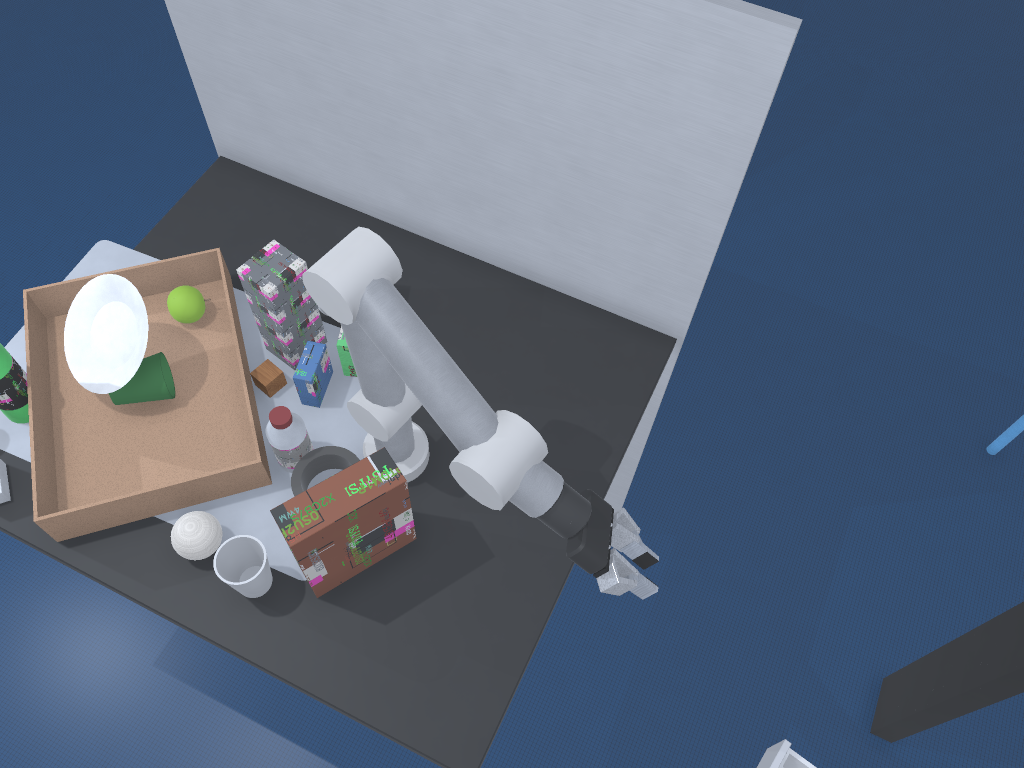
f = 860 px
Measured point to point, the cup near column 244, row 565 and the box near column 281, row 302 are 0.37 m apart.
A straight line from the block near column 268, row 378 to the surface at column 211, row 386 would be 0.10 m long.
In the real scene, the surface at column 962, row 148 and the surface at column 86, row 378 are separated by 2.84 m, point to point.
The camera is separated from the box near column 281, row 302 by 1.22 m.
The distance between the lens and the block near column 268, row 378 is 1.31 m.
